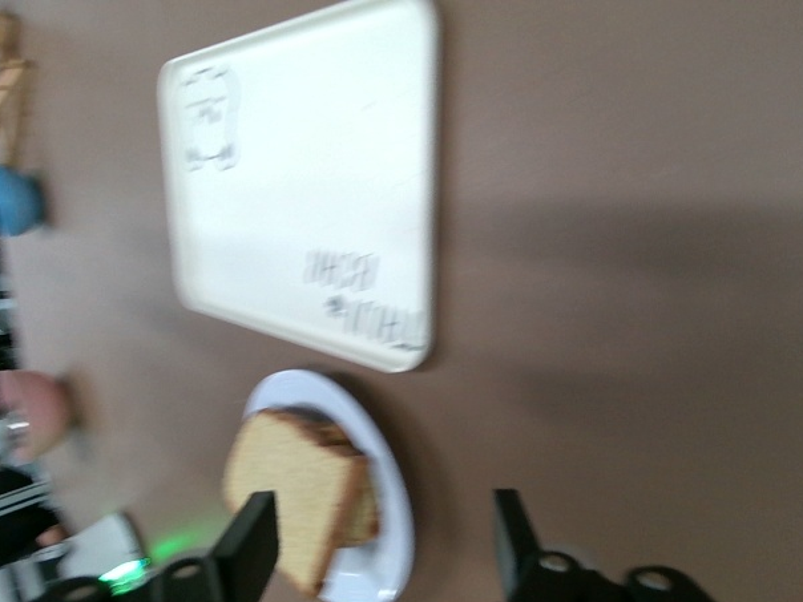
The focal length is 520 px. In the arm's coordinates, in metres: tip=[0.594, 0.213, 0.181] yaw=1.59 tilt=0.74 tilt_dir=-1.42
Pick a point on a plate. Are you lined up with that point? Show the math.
Plate: pixel (367, 574)
Where the gripper would land if it went straight down: (607, 375)
Error right in the image ≈ -0.181 m
Error up in the image ≈ -0.209 m
Image right, in the arm's axes = (cos(yaw), sin(yaw)) = (cos(1.59), sin(1.59)) = (-0.019, 1.000)
Image up, in the arm's axes = (-sin(yaw), cos(yaw)) = (-1.000, -0.019)
Move = error right × image right + error up × image up = -0.181 × (-0.019, 1.000) + (-0.209) × (-1.000, -0.019) = (0.212, -0.177) m
Target = tip + move = (0.594, 0.213) + (0.212, -0.177) = (0.806, 0.036) m
Distance to move = √(0.212² + (-0.177)²) = 0.276 m
Lined up (within 0.02 m)? 0.276 ≥ 0.02, so no
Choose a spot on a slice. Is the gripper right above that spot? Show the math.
Slice: pixel (278, 455)
Where the gripper would land if it went straight down: (607, 375)
Error right in the image ≈ -0.247 m
Error up in the image ≈ -0.106 m
Image right, in the arm's axes = (cos(yaw), sin(yaw)) = (cos(1.59), sin(1.59)) = (-0.019, 1.000)
Image up, in the arm's axes = (-sin(yaw), cos(yaw)) = (-1.000, -0.019)
Move = error right × image right + error up × image up = -0.247 × (-0.019, 1.000) + (-0.106) × (-1.000, -0.019) = (0.111, -0.245) m
Target = tip + move = (0.594, 0.213) + (0.111, -0.245) = (0.705, -0.032) m
Distance to move = √(0.111² + (-0.245)²) = 0.269 m
Lined up (within 0.02 m)? 0.269 ≥ 0.02, so no
